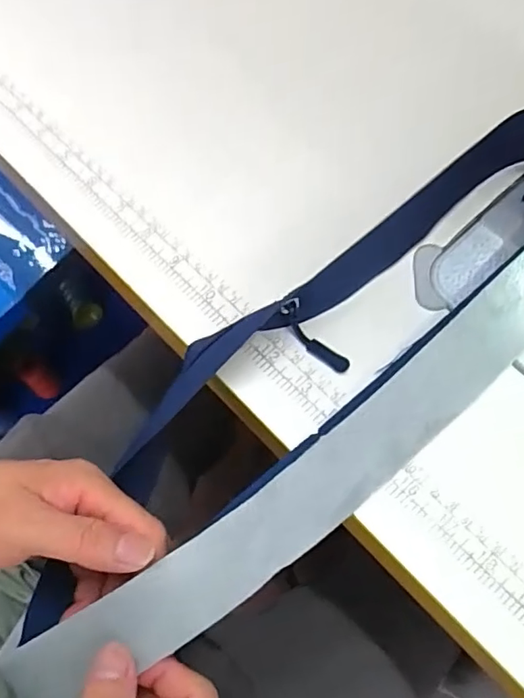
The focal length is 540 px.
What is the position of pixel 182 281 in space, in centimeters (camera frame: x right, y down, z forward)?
(-4.6, -3.6, 32.5)

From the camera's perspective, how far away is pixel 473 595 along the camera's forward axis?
25.2cm

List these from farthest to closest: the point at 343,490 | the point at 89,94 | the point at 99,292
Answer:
the point at 99,292
the point at 89,94
the point at 343,490

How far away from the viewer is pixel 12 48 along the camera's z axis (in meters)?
0.69

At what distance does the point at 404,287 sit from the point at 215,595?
19.8cm

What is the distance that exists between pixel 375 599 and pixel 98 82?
70.7 cm

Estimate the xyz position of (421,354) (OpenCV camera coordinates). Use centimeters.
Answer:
(8.5, 0.5, 29.7)

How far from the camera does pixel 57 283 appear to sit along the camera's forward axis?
1.10 metres

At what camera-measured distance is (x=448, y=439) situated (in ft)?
0.94

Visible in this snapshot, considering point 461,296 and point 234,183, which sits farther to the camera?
point 234,183

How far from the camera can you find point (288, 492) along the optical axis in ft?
0.86

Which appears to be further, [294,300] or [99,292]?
[99,292]

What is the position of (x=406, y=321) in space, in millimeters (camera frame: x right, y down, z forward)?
(80, -12, 314)

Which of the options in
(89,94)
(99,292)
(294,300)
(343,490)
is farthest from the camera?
(99,292)

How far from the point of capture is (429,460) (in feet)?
0.92

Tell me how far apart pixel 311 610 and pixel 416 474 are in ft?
0.63

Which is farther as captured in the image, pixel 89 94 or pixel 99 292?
pixel 99 292

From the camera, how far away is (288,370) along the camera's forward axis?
0.30 m

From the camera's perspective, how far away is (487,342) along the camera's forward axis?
11.88 inches

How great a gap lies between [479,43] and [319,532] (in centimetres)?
62.3

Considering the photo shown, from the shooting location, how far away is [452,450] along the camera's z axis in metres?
0.28

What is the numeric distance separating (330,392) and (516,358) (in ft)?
0.33

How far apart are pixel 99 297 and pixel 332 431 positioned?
3.001ft
